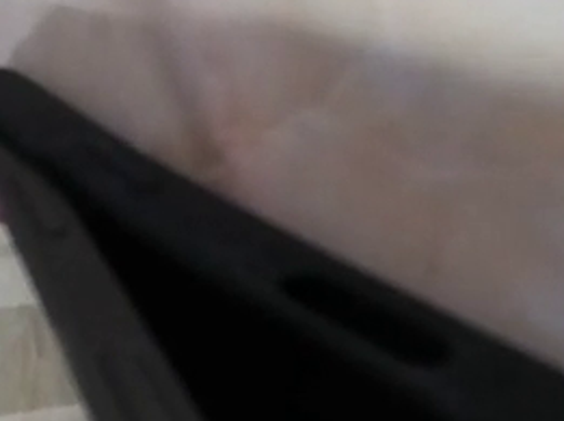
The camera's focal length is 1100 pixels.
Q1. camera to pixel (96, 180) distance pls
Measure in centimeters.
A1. 12.2 cm

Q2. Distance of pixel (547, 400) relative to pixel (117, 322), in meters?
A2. 0.037 m

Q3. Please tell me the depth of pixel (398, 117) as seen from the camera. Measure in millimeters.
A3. 105 mm

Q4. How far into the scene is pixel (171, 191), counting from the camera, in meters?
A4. 0.120 m

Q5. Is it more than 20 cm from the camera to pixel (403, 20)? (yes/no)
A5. No

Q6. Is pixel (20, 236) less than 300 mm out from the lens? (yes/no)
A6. Yes

